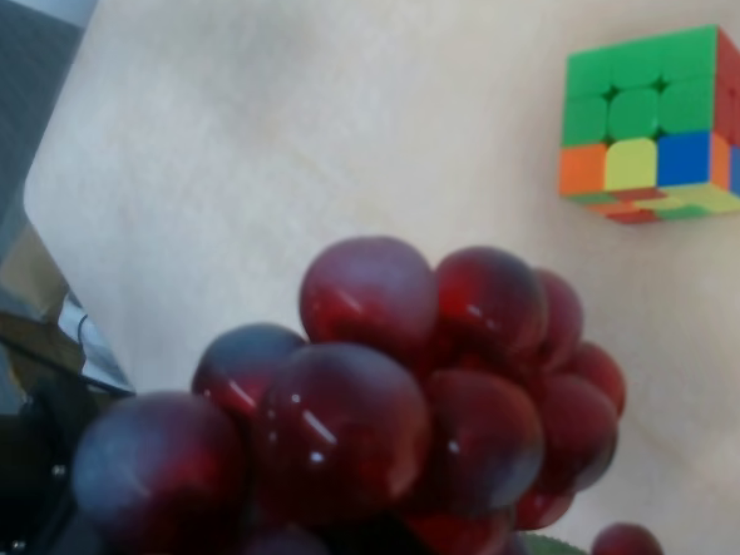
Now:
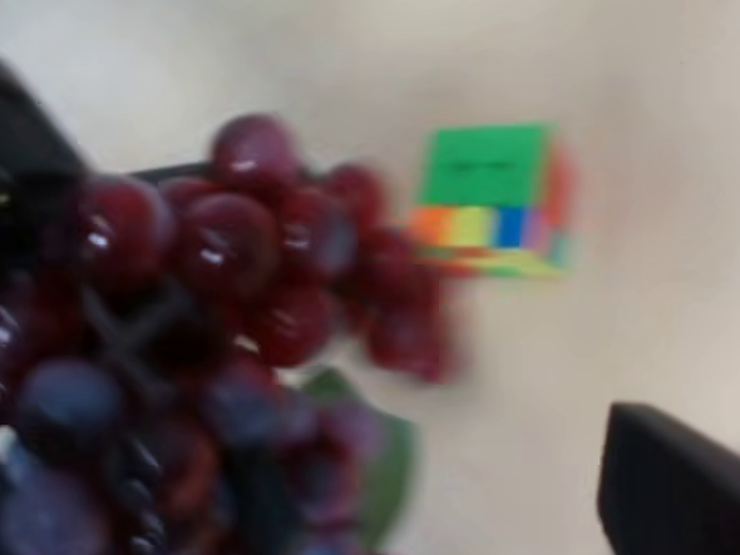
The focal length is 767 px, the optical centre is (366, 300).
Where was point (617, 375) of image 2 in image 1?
out of view
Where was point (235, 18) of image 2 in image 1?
out of view
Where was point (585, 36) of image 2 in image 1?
out of view
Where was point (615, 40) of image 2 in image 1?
out of view
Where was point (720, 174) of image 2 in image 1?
out of view
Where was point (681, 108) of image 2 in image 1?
out of view
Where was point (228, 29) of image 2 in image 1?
out of view
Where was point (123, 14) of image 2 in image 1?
out of view
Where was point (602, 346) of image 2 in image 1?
out of view
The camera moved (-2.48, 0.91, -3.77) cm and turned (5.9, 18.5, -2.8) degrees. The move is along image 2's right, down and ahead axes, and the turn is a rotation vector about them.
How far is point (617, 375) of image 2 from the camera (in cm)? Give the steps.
In image 1: out of view, so can't triangulate
Depth by eye: about 31.7 cm
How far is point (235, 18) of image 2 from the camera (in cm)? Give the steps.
In image 1: out of view, so can't triangulate
Depth by eye: about 46.3 cm
